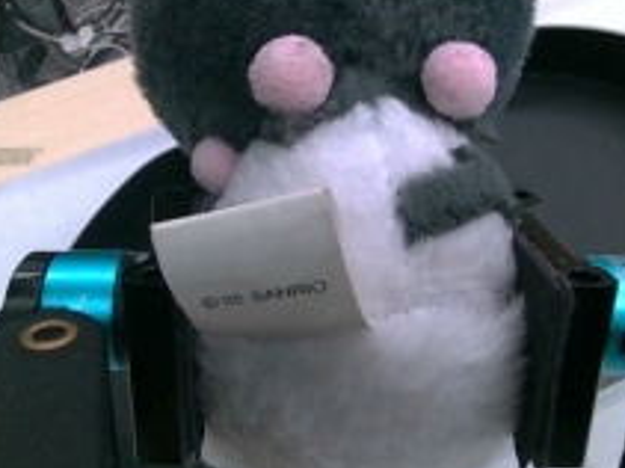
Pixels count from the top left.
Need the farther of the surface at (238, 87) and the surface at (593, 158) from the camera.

surface at (593, 158)

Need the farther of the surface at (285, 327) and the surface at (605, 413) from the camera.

surface at (605, 413)

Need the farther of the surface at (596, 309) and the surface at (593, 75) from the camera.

surface at (593, 75)

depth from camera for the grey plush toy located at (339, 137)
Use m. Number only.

0.071

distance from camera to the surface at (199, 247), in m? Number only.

0.067

